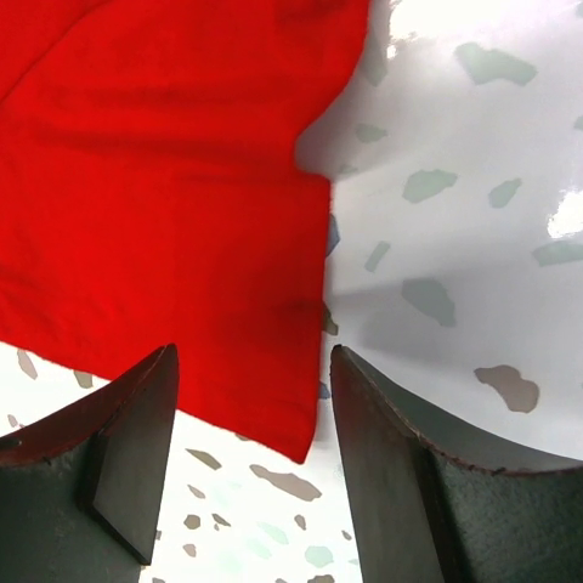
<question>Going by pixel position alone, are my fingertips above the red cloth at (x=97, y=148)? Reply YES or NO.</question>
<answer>NO</answer>
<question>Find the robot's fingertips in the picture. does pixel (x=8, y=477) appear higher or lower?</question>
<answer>lower</answer>
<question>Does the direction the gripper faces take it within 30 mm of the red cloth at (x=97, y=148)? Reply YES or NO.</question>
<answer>NO</answer>
